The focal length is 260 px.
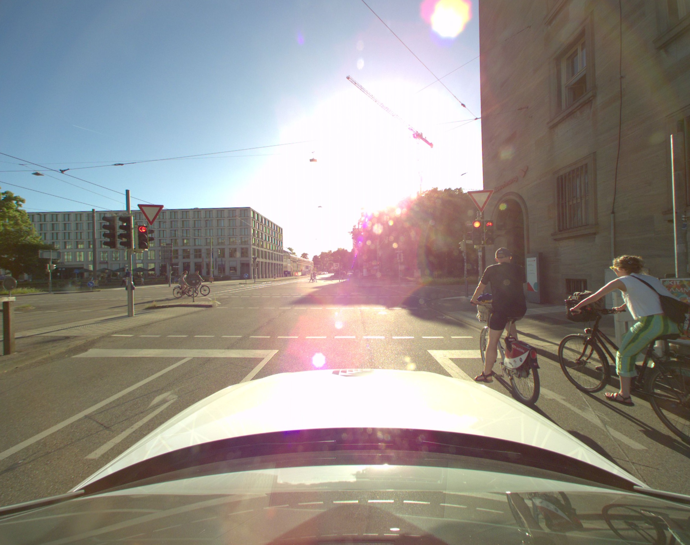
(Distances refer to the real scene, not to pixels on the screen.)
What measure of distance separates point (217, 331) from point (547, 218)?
12.0 metres

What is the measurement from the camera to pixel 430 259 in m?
44.1

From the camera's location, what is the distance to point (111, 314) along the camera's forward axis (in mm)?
10329

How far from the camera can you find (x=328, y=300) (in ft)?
47.9

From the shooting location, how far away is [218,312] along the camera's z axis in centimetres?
1014

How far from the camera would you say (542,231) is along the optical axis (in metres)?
10.1

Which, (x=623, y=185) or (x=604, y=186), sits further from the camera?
(x=604, y=186)

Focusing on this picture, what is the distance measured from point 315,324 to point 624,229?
354 inches

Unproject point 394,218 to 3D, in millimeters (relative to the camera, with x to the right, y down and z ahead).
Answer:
(7983, -9204, 45972)

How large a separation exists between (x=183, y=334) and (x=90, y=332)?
8.44 ft

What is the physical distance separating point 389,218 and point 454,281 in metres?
21.9

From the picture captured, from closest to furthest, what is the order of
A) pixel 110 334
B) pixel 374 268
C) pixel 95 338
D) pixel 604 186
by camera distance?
pixel 95 338, pixel 110 334, pixel 604 186, pixel 374 268

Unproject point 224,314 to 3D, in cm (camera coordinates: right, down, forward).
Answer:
(-469, 162, 963)

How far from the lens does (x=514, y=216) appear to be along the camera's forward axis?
1369 cm

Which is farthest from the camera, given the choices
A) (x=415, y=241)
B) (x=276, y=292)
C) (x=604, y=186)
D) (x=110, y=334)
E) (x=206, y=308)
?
(x=415, y=241)

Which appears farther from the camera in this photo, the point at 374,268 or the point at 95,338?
the point at 374,268

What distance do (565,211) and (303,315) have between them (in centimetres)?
987

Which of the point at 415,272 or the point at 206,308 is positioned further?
the point at 415,272

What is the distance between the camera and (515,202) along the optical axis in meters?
12.8

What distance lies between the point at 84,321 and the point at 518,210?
19022 mm

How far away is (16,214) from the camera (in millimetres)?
36498

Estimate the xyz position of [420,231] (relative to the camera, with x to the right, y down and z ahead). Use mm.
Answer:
(11645, -6486, 42490)

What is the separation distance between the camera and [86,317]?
9.89 meters
